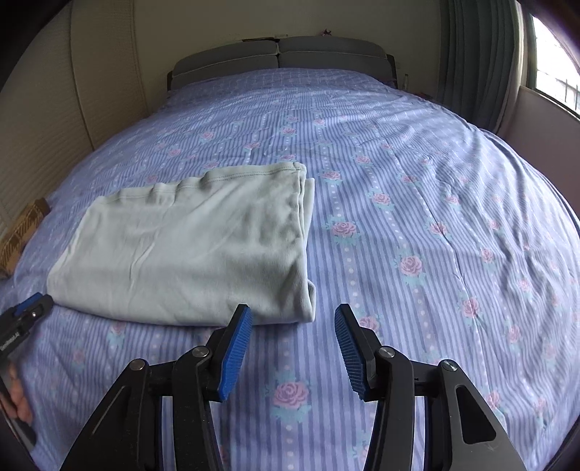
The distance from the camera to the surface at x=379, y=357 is 2.7in.
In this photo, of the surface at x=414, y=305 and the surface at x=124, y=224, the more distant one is the surface at x=124, y=224.
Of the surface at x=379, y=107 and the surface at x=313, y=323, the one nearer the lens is the surface at x=313, y=323.
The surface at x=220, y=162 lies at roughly 11.2in from the camera.
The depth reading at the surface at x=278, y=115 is 15.7in.
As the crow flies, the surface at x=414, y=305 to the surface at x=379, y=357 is 4.0in.
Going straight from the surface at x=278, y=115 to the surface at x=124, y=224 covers 13.8in.
